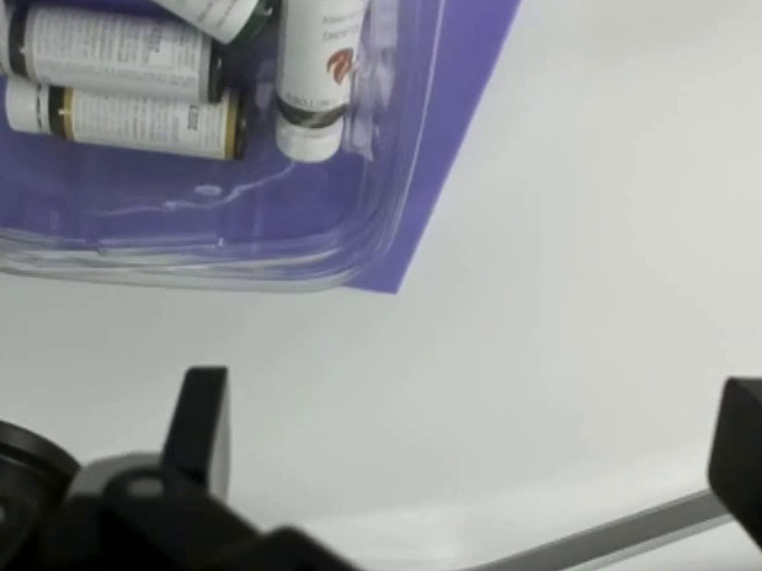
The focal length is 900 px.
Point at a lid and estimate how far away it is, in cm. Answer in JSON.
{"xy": [307, 143], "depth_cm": 29.3}
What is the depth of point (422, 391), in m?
0.46
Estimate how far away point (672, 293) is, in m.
0.39
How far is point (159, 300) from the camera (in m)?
0.41
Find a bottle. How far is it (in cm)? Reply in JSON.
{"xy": [153, 124], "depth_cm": 29.1}
